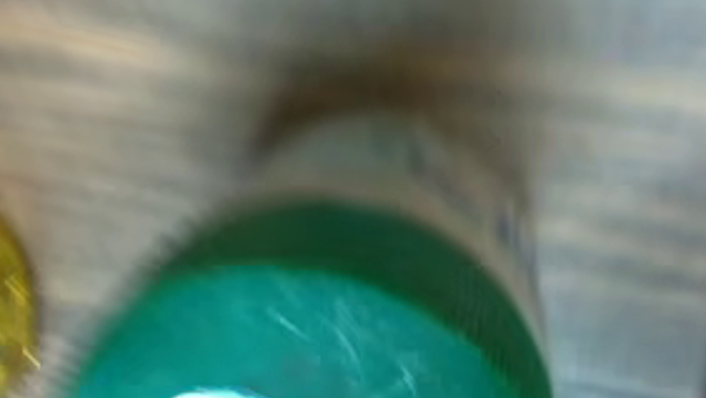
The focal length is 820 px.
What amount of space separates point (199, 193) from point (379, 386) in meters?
0.104

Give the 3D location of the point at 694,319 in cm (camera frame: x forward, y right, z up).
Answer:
(17.4, 7.1, -2.5)

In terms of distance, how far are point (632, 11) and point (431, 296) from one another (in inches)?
3.68

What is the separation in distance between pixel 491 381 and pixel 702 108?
0.323ft

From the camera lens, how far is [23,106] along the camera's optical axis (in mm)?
183

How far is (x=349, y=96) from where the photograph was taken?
0.559 ft

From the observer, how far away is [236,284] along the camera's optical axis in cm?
8.8

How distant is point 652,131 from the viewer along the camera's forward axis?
0.163 m

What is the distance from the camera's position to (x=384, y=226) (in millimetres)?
100

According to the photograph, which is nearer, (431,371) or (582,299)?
(431,371)

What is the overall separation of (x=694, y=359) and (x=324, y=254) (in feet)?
0.387

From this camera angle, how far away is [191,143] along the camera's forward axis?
17.9 centimetres

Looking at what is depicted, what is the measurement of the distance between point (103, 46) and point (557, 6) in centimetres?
9.6

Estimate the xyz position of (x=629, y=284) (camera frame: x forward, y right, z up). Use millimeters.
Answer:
(174, 58, -18)

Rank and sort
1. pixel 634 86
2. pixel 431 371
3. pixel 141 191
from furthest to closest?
pixel 141 191 > pixel 634 86 > pixel 431 371

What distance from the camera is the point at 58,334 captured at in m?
0.200

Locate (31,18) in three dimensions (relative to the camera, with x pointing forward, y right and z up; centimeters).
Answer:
(17.6, -7.2, 4.0)

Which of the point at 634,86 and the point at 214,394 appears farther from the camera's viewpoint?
the point at 634,86

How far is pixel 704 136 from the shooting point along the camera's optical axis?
0.162m

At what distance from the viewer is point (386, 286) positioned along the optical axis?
0.087 m

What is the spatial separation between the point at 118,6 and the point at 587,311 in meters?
0.120

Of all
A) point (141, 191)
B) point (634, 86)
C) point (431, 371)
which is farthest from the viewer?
point (141, 191)
